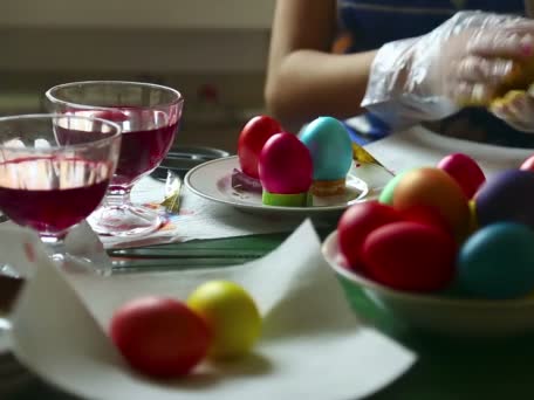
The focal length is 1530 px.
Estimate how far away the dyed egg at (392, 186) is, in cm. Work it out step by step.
Edges: (407, 170), (387, 205)
Actual size ≈ 2.6 cm
Size in the image = √((407 − 387)² + (205 − 170)²) = 40 px
Distance = focal length × actual size ÷ size in the image = 1530 × 2.6 ÷ 40 = 99.5 cm
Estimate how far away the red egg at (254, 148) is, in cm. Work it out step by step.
Edges: (270, 116), (242, 172)
Actual size ≈ 5.1 cm
Size in the image = √((270 − 242)² + (172 − 116)²) = 63 px
Distance = focal length × actual size ÷ size in the image = 1530 × 5.1 ÷ 63 = 123.9 cm
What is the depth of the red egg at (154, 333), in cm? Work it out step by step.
Edges: (110, 336), (211, 337)
Actual size ≈ 5.8 cm
Size in the image = √((211 − 110)² + (337 − 336)²) = 101 px
Distance = focal length × actual size ÷ size in the image = 1530 × 5.8 ÷ 101 = 87.9 cm
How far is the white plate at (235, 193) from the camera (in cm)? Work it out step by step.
Edges: (183, 179), (379, 191)
Actual size ≈ 15.7 cm
Size in the image = √((379 − 183)² + (191 − 179)²) = 196 px
Distance = focal length × actual size ÷ size in the image = 1530 × 15.7 ÷ 196 = 122.6 cm
